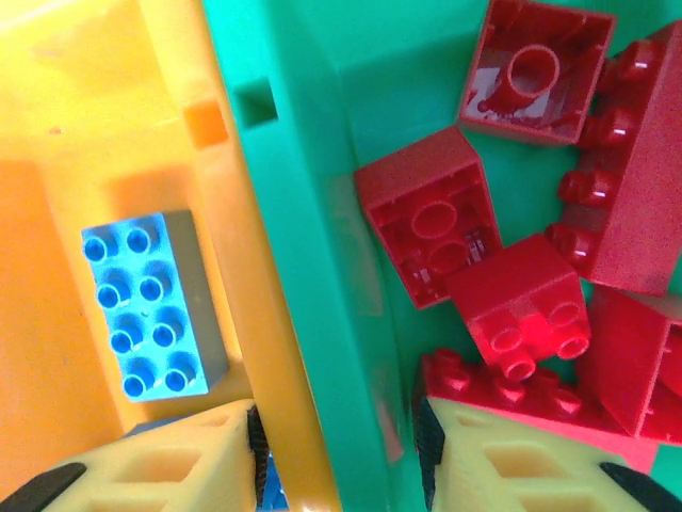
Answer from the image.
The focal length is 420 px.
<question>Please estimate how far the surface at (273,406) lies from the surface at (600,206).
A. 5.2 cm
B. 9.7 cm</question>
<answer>B.</answer>
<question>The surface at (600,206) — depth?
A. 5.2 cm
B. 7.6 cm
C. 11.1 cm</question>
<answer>C.</answer>
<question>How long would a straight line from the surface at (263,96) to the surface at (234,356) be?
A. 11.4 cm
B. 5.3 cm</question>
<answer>A.</answer>
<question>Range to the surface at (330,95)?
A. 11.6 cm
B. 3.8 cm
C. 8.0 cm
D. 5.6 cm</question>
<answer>A.</answer>
